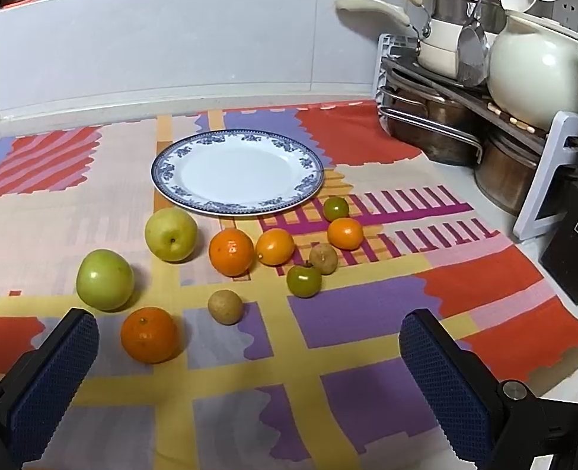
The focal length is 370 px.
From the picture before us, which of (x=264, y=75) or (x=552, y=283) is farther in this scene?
(x=264, y=75)

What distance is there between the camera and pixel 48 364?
7.2cm

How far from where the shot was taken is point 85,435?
0.19 metres

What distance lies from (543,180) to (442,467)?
0.989ft

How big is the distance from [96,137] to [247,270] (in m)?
0.39

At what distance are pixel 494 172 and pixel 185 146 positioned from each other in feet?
1.45

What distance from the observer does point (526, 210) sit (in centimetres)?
35.5

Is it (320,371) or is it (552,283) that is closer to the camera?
(320,371)

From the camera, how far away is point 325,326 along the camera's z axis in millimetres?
285

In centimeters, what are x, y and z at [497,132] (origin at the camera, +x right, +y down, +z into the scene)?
(29.3, -13.4, 43.5)

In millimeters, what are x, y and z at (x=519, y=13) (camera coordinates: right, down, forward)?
(277, -242, 303)

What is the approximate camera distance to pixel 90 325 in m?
0.10

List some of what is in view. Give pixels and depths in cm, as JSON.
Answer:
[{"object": "plate", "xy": [239, 174], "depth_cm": 46.0}, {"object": "cloth", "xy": [363, 317], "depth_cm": 29.6}]

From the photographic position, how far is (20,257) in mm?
305

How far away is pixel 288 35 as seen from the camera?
1.845 feet

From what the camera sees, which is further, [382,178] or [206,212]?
[382,178]

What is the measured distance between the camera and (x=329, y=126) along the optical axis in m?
0.61

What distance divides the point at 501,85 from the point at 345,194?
0.24 meters
